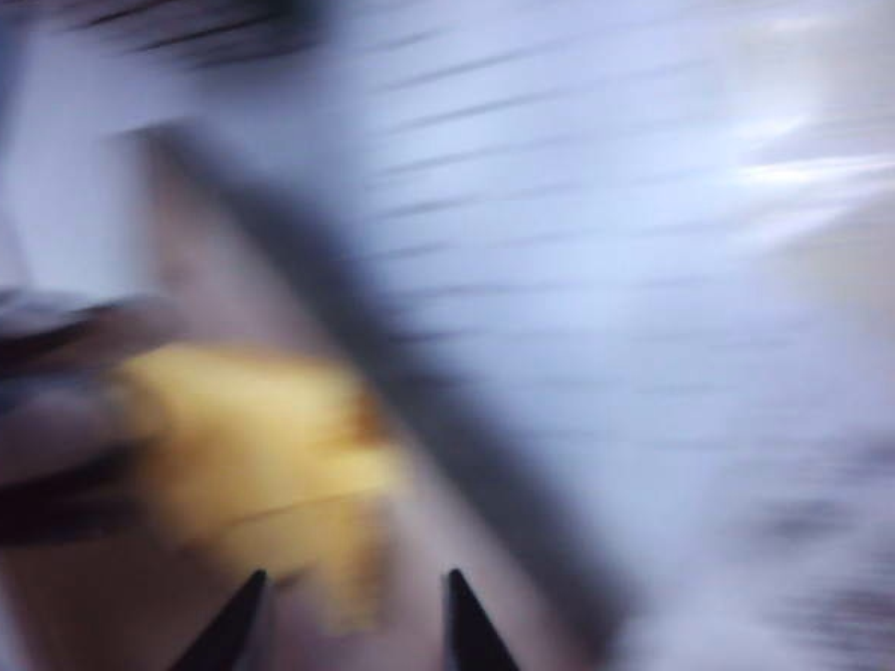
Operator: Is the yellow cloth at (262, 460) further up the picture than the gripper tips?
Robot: Yes.
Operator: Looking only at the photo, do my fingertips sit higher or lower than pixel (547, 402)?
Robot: The fingertips are lower in the photo.
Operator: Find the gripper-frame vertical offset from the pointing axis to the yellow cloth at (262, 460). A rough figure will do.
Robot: It's 4 centimeters down in the gripper's frame.
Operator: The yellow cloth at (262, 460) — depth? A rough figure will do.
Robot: 17 centimeters or so.
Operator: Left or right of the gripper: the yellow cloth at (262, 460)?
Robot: From what I can see, left.
